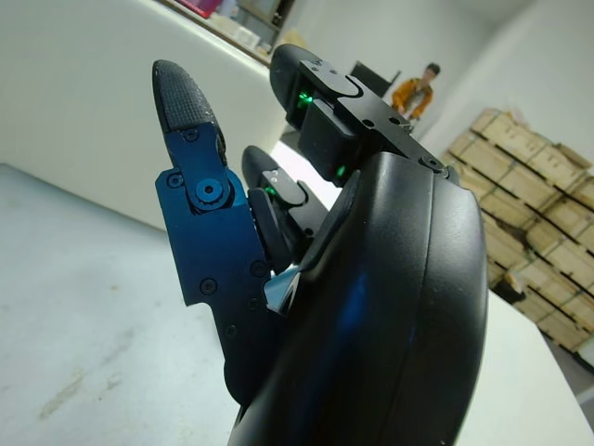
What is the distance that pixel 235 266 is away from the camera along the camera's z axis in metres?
0.070

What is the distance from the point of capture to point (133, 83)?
7.69 inches

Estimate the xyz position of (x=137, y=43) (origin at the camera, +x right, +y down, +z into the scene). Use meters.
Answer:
(-0.099, -0.115, 0.181)

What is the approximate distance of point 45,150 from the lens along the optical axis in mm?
221

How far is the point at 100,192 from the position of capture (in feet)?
0.791

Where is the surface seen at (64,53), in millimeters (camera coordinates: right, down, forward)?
(-151, -111, 184)

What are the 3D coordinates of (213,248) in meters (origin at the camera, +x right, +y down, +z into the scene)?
(-0.019, 0.007, 0.071)

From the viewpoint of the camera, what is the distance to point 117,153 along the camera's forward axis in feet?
0.736

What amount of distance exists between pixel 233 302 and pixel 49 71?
230mm

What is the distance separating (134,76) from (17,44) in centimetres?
7.8

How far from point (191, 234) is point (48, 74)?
8.45 inches

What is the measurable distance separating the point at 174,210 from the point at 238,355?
1.54 inches

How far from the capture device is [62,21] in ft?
0.568

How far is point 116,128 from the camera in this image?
8.39 inches

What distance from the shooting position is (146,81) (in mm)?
195

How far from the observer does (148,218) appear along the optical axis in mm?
254
